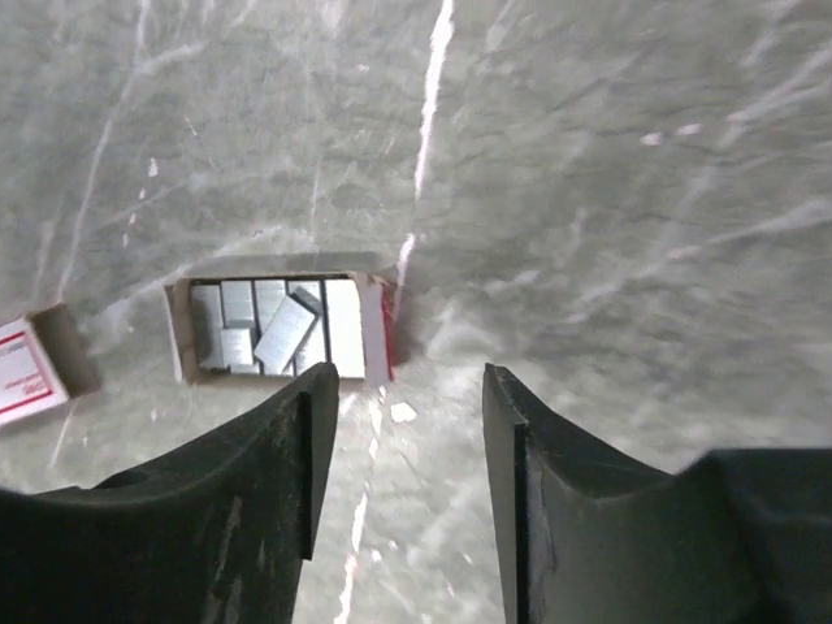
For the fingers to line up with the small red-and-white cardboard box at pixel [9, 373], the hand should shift 6.3 inches left.
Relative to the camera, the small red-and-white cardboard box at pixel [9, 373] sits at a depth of 8.7 inches.
